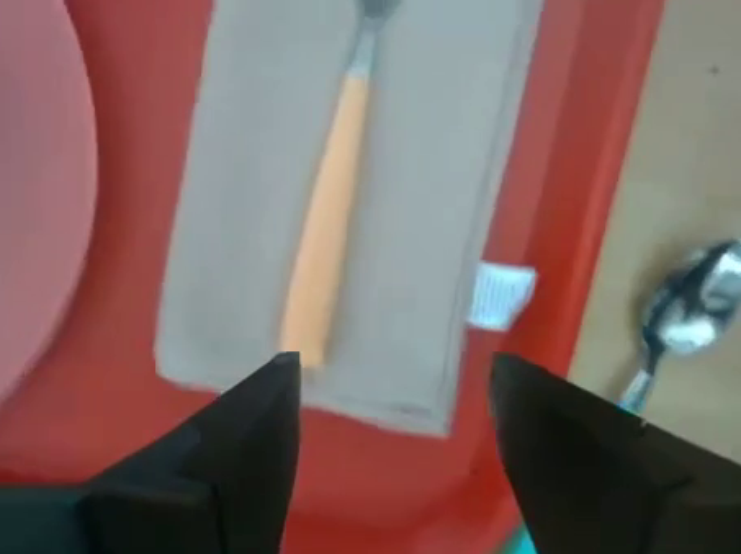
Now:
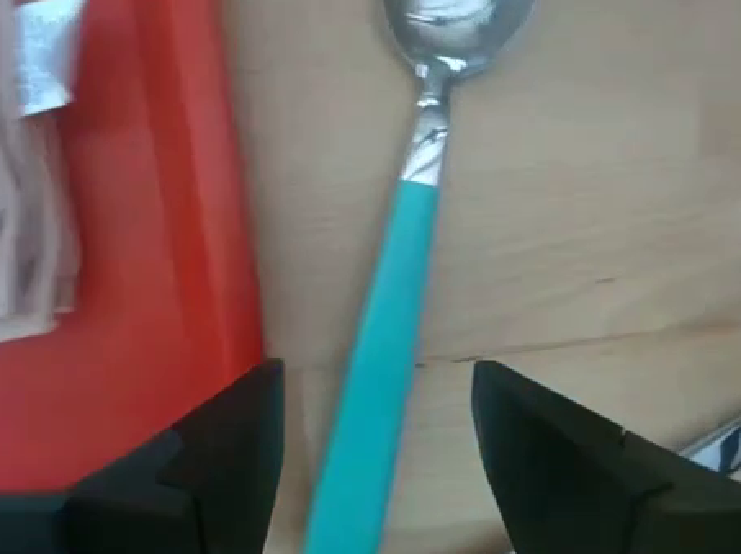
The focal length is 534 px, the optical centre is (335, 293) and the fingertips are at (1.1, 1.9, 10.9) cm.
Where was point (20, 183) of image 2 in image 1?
[461, 360]
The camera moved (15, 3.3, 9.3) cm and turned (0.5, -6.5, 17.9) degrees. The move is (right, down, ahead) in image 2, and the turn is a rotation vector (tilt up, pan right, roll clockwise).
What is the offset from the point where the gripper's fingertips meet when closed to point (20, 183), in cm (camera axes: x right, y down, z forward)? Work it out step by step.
Match in image 1: (461, 360)
Lens distortion: small
Corrected for the turn = (461, 360) rotated by (-0.5, 6.5, -17.9) degrees = (542, 314)
Disparity in x = 542 - 20 = 522 px
Pixels from centre = 542 - 335 = 207 px
Depth = (focal length · move right - pixels from centre · move ahead) / disparity = (534 · 15 - 207 · 9.3) / 522 = (8010 - 1925.1) / 522 = 6084.9 / 522 = 11.7 cm
Right of the camera = (x - centre x) · depth / focal length = (20 - 335) · 11.7 / 534 = -6.9 cm
Down from the camera = (y - centre y) · depth / focal length = (183 - 293) · 11.7 / 534 = -2.4 cm
From the fingertips = (right, down, depth) - fingertips = (-6.9, -2.4, 11.7) - (1.1, 1.9, 10.9) = (-8.0, -4.3, 0.8) cm
Between the fingers? no
